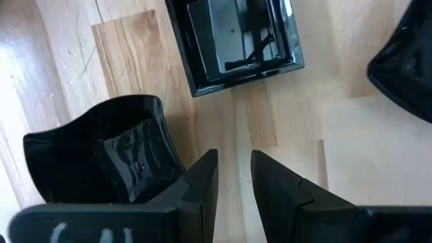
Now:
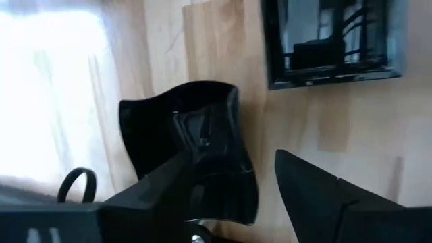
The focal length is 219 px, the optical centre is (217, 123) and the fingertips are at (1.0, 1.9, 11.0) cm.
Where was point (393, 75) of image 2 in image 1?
[298, 67]
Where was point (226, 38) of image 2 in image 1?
[144, 53]
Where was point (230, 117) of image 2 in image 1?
[162, 133]
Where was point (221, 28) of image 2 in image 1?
[137, 43]
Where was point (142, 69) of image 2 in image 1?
[53, 96]
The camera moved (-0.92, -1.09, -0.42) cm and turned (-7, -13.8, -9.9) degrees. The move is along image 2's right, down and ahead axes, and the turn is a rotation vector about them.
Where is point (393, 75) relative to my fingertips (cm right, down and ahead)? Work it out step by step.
In image 1: (298, 67)
Lens distortion: small
Without the rotation = (298, 67) rotated by (7, 13.8, 9.9) degrees = (383, 50)
Shift in y = 50 - 75 = -25 px
Pixels from centre = 50 - 123 = -73 px
Depth = (focal length * move down - pixels from centre * move ahead) / shift = (219 * (-1.09) - (-73) * (-0.42)) / (-25) = (-238.71 - 30.66) / (-25) = -269.37 / (-25) = 10.8 cm
Right of the camera = (x - centre x) * depth / focal length = (393 - 217) * 10.8 / 219 = 8.7 cm
Down from the camera = (y - centre y) * depth / focal length = (75 - 123) * 10.8 / 219 = -2.4 cm
From the fingertips = (right, down, depth) - fingertips = (8.7, -2.4, 10.8) - (1.0, 1.9, 11.0) = (7.7, -4.3, -0.2) cm
Between the fingers? no
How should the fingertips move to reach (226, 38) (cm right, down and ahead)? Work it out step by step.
In image 1: (144, 53)
Lens distortion: small
Without the rotation = (144, 53) rotated by (7, 13.8, 9.9) degrees = (212, 19)
Shift in y = 19 - 38 = -19 px
Pixels from centre = 19 - 123 = -104 px
Depth = (focal length * move down - pixels from centre * move ahead) / shift = (219 * (-1.09) - (-104) * (-0.42)) / (-19) = (-238.71 - 43.68) / (-19) = -282.39 / (-19) = 14.9 cm
Right of the camera = (x - centre x) * depth / focal length = (226 - 217) * 14.9 / 219 = 0.6 cm
Down from the camera = (y - centre y) * depth / focal length = (38 - 123) * 14.9 / 219 = -5.8 cm
From the fingertips = (right, down, depth) - fingertips = (0.6, -5.8, 14.9) - (1.0, 1.9, 11.0) = (-0.4, -7.7, 3.9) cm
Between the fingers? no
